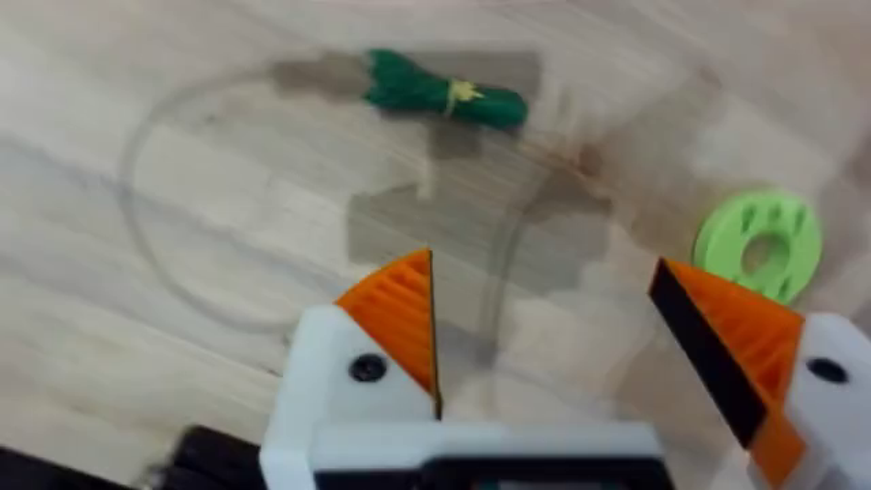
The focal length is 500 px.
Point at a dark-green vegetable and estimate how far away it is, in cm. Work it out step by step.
Position in the image: (442, 95)
Edge pixels: (369, 74), (521, 125)
Apparent size = √((521 - 369)² + (125 - 74)²) = 160 px
True size ≈ 9.9 cm
Depth = focal length × true size / apparent size = 500 × 9.9 / 160 = 30.9 cm
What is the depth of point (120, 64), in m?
0.31
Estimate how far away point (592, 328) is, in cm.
37.9
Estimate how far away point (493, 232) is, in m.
0.35
